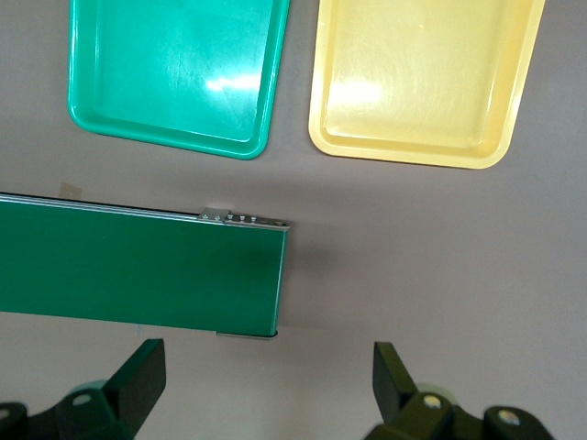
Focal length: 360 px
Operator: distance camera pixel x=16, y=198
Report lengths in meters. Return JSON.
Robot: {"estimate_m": 0.436}
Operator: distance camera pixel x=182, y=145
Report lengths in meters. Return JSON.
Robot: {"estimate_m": 0.455}
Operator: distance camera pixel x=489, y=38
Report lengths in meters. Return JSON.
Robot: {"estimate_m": 0.450}
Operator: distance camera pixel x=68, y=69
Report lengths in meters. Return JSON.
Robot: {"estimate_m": 0.431}
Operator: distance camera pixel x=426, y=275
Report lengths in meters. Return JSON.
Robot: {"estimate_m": 0.534}
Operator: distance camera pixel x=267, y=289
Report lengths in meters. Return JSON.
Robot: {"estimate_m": 0.463}
